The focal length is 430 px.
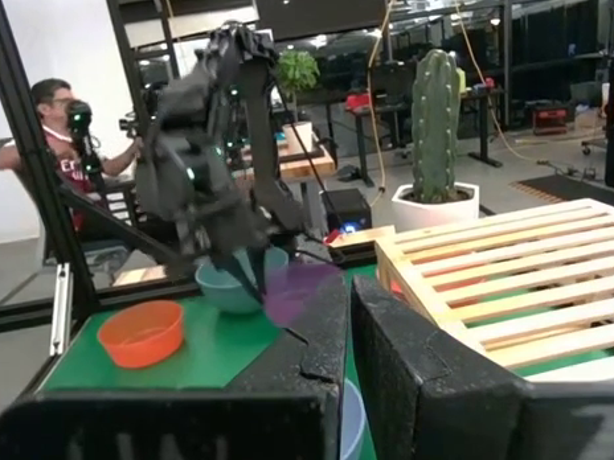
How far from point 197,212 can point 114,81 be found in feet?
9.92

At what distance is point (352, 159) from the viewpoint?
144.76 inches

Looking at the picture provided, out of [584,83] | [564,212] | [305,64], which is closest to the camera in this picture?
[564,212]

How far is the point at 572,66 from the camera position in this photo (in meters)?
3.57

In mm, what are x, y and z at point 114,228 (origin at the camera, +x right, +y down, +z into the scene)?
(-303, -3, 676)

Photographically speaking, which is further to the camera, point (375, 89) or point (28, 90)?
point (375, 89)

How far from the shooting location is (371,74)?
3047 millimetres

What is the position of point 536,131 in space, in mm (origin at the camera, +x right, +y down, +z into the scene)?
(2047, -879, 3765)

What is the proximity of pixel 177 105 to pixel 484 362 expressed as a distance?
0.45 m

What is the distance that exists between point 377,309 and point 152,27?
338.8cm

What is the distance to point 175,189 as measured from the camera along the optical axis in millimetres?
433

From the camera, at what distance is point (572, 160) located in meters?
3.22

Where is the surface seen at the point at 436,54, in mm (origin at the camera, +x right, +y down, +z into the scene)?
(163, -222, 537)

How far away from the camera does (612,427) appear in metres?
0.04

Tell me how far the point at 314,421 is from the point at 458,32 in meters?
4.08

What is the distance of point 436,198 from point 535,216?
0.607 ft

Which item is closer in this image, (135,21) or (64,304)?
(64,304)

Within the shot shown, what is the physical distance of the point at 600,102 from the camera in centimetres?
349.8

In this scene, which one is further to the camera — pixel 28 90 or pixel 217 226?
pixel 28 90

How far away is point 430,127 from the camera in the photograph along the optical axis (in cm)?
56.7

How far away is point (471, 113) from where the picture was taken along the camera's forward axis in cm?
358.1

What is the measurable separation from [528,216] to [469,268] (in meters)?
0.13

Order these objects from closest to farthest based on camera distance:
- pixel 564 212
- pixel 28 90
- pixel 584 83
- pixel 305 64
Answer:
1. pixel 564 212
2. pixel 28 90
3. pixel 305 64
4. pixel 584 83
